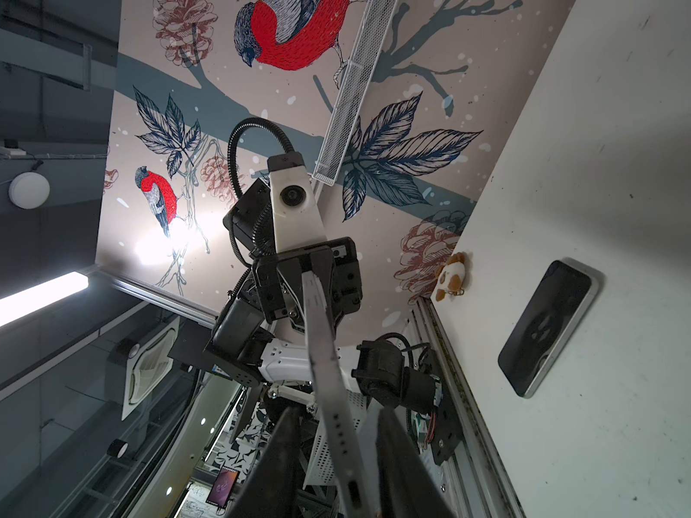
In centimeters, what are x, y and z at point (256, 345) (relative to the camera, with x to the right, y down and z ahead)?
(-16.5, 15.0, 53.6)

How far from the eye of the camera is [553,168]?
1.417ft

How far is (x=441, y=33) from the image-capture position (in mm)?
634

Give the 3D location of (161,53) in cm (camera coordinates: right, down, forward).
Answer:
(-44.6, -46.5, 68.3)

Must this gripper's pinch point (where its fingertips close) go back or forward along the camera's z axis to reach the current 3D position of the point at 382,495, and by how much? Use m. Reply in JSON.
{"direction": "back", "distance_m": 0.026}

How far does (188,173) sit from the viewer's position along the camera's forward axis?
2.522 ft

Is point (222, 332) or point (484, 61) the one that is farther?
point (484, 61)

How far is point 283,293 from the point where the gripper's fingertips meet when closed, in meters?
0.177

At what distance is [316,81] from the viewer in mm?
675

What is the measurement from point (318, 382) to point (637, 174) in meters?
0.388

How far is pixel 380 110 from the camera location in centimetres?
68.9

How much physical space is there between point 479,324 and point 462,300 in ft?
0.295

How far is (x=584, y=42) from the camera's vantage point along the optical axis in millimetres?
467

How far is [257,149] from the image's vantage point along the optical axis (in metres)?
0.737

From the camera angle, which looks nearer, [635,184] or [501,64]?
[635,184]

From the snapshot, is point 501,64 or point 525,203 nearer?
point 525,203

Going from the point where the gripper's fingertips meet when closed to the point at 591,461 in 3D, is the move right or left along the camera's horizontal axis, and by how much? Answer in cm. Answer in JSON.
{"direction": "right", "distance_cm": 20.7}

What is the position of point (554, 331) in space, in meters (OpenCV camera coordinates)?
(0.224, 0.072, 0.319)

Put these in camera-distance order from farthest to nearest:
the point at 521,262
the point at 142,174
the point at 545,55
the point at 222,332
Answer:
1. the point at 142,174
2. the point at 545,55
3. the point at 222,332
4. the point at 521,262

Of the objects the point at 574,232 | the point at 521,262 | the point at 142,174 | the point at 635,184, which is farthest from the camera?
the point at 142,174

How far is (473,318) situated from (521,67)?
53.1 centimetres

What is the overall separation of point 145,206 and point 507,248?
2.955 ft

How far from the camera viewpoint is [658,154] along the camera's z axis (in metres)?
0.284

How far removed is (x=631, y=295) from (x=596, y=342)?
0.049 meters

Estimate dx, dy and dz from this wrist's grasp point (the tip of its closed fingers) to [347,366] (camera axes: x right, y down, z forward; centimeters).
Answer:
(0.7, 12.4, 40.7)

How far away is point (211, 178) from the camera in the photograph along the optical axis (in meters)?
0.768

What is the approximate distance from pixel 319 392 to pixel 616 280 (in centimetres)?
33.3
